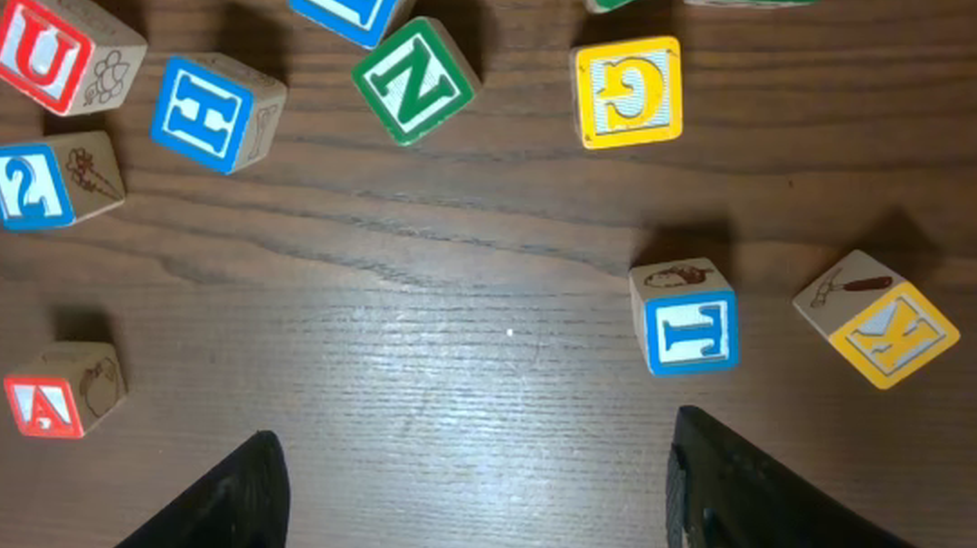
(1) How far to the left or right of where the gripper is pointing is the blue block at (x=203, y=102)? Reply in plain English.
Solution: To be in line with the blue block at (x=203, y=102), the fingertips should slide 8.4 centimeters to the left.
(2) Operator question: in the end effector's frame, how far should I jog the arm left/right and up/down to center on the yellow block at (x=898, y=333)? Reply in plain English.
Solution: To center the yellow block at (x=898, y=333) on the tool axis, the gripper moves 14.4 centimeters to the right and 3.3 centimeters down.
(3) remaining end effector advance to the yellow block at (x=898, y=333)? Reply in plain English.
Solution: Depth-wise, along the approach, the yellow block at (x=898, y=333) lies in front of the fingers by 9.3 centimeters.
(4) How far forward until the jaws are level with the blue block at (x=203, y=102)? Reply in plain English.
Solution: The approach-axis offset between the TCP and the blue block at (x=203, y=102) is 11.9 centimeters.
